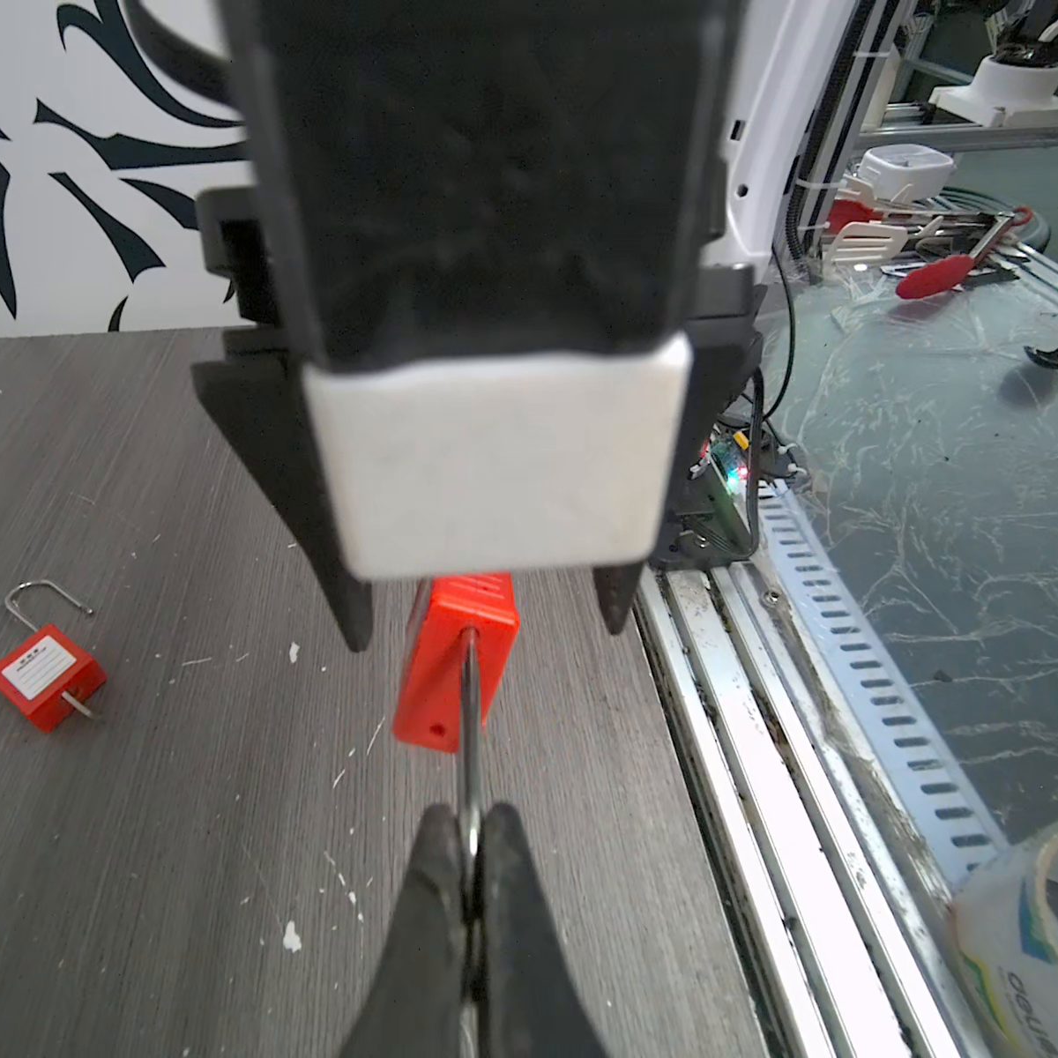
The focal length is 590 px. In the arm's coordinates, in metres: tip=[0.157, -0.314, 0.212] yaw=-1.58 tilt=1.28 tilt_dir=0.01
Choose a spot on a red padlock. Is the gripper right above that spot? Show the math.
Red padlock: pixel (428, 681)
Where the gripper would land: (490, 1043)
Error right in the image ≈ -0.007 m
Error up in the image ≈ 0.035 m
Image right, in the arm's axes = (cos(yaw), sin(yaw)) = (cos(-1.58), sin(-1.58)) = (-0.009, -1.000)
Image up, in the arm's axes = (-sin(yaw), cos(yaw)) = (1.000, -0.009)
Move = error right × image right + error up × image up = -0.007 × (-0.009, -1.000) + 0.035 × (1.000, -0.009) = (0.035, 0.007) m
Goal = tip + move = (0.157, -0.314) + (0.035, 0.007) = (0.192, -0.307) m
Length of the move = √(0.035² + 0.007²) = 0.036 m
Lined up (within 0.02 m)? 0.036 ≥ 0.02, so no
